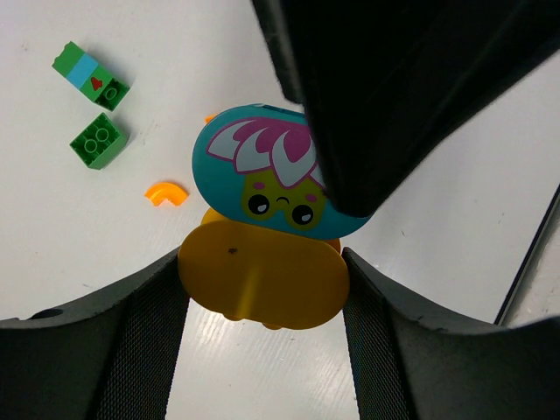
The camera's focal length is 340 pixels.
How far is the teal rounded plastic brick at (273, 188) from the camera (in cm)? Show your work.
Physical span ≈ 4.8 cm
Edges: (224, 112), (304, 235)
Apparent span = sqrt((304 - 224)^2 + (235 - 112)^2) = 147 px
Depth = focal length * physical span / apparent span = 340 * 4.8 / 147 = 11.1 cm
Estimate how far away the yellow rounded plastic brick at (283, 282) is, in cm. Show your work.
Physical span ≈ 6.4 cm
Edges: (178, 252), (346, 300)
Apparent span = sqrt((346 - 178)^2 + (300 - 252)^2) = 175 px
Depth = focal length * physical span / apparent span = 340 * 6.4 / 175 = 12.4 cm
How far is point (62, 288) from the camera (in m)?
0.362
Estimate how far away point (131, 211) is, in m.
0.353
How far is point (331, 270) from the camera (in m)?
0.121
